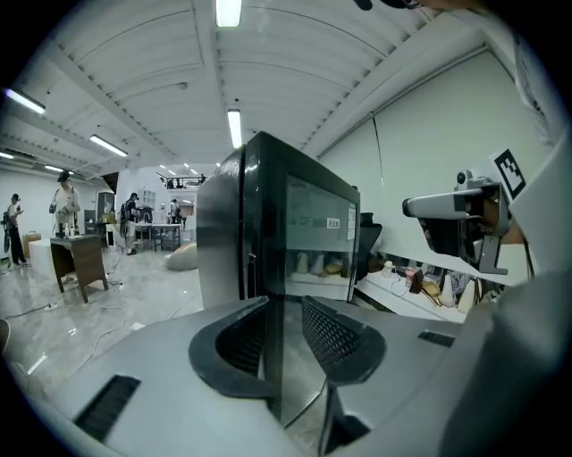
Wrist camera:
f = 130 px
Q1. Where along the depth axis is the spot at pixel (334,261), counting from the camera? In meters, please.
A1. About 0.29 meters.

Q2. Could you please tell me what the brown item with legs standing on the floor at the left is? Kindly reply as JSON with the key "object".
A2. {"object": "desk"}

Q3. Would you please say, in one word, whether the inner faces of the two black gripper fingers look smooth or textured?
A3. Textured

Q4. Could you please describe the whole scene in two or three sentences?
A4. This is a wide, fisheye view of a bright indoor workspace with a white ceiling, strip lights and a shiny floor. A gripper with two black fingers is in front of a dark, boxy appliance with a glass panel, and a shelf or counter with assorted items is to the right. Several people are standing among desks and equipment in the background on the left.

Q5. From the camera, how far is the fridge near (268,223)? In meters, please.
A5. About 0.15 meters.

